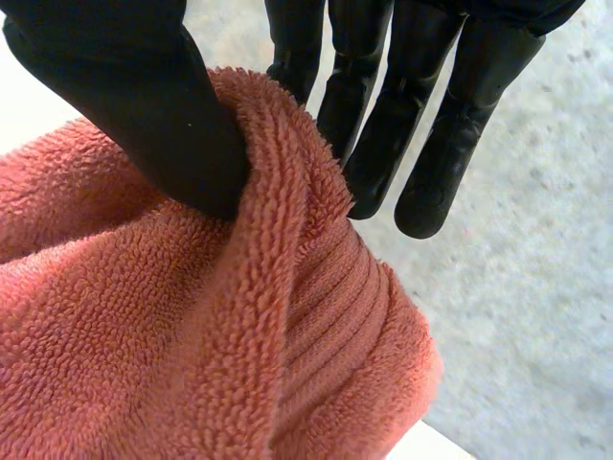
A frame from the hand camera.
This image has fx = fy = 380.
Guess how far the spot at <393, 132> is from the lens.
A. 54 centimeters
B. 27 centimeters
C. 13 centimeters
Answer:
C
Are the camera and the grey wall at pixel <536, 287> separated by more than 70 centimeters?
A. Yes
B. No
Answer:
B
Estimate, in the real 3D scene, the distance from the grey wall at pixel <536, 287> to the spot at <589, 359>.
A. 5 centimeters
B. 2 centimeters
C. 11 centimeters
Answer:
C
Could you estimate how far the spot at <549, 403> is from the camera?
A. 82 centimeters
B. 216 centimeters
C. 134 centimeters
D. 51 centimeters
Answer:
D
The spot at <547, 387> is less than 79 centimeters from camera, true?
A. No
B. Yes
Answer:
B
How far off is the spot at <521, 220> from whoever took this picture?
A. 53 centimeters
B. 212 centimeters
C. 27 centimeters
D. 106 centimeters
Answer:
A
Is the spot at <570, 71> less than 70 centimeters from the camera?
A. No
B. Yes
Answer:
B
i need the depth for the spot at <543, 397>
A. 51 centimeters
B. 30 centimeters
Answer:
A
